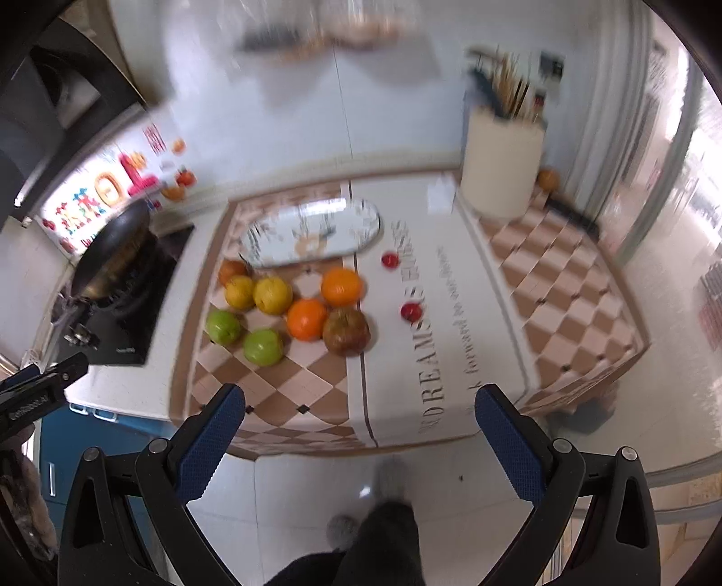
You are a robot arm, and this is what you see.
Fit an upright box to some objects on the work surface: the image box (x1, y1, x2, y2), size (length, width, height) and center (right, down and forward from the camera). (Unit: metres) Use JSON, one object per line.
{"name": "brown red apple", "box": [323, 307, 371, 356], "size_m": [0.060, 0.052, 0.053], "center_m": [-0.018, 0.057, 0.371]}
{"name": "green apple", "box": [243, 329, 284, 366], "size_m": [0.058, 0.044, 0.040], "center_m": [-0.137, 0.083, 0.378]}
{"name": "orange fruit", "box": [287, 299, 328, 341], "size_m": [0.054, 0.051, 0.045], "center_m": [-0.073, 0.044, 0.393]}
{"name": "small red fruit", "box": [400, 302, 423, 323], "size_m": [0.027, 0.025, 0.020], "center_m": [0.073, 0.030, 0.397]}
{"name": "green apple", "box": [205, 310, 242, 346], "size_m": [0.054, 0.047, 0.045], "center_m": [-0.215, 0.058, 0.403]}
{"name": "yellow lemon", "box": [254, 277, 293, 316], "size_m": [0.057, 0.047, 0.052], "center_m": [-0.132, 0.011, 0.421]}
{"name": "yellow lemon", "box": [225, 275, 255, 311], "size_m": [0.045, 0.044, 0.052], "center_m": [-0.195, 0.004, 0.435]}

